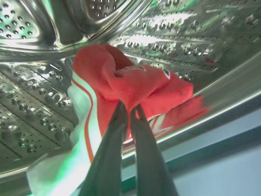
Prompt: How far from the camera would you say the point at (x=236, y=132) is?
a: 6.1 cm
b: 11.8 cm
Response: b

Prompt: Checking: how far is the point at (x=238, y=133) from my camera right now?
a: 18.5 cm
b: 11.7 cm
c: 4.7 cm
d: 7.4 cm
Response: b

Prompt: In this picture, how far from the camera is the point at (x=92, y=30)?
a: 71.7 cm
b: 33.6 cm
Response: b

